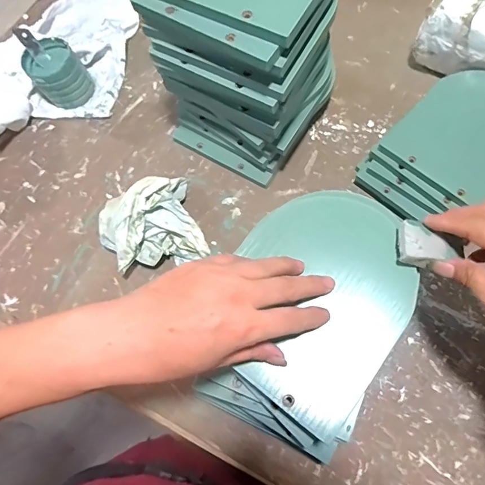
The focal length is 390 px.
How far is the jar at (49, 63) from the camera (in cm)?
53.0
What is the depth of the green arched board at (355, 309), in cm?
32.4
